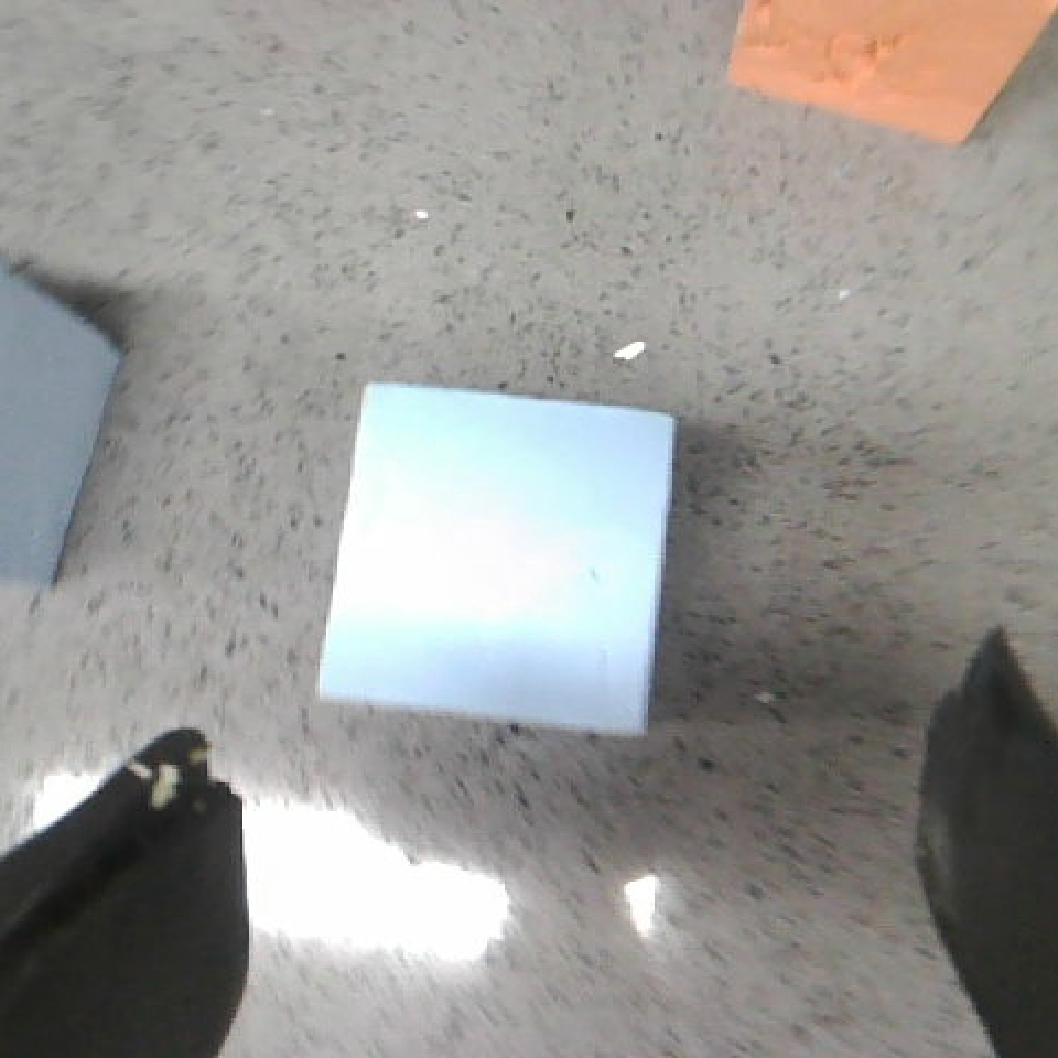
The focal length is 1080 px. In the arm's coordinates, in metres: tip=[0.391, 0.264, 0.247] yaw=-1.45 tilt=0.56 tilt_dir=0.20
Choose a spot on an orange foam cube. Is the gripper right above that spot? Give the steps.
Orange foam cube: pixel (920, 67)
Where the gripper would land: (606, 757)
Offset right in the picture ~ 0.074 m
Offset up in the picture ~ 0.149 m
Picture right, in the arm's axes = (cos(yaw), sin(yaw)) = (cos(-1.45), sin(-1.45)) = (0.121, -0.993)
Picture up, in the arm's axes = (-sin(yaw), cos(yaw)) = (0.993, 0.121)
Move = offset right * picture right + offset up * picture up = 0.074 * (0.121, -0.993) + 0.149 * (0.993, 0.121) = (0.157, -0.055) m
Goal = tip + move = (0.391, 0.264) + (0.157, -0.055) = (0.548, 0.209) m
Distance to move = sqrt(0.157**2 + (-0.055)**2) = 0.166 m
Lined up (within 0.02 m)? 0.166 >= 0.02, so no
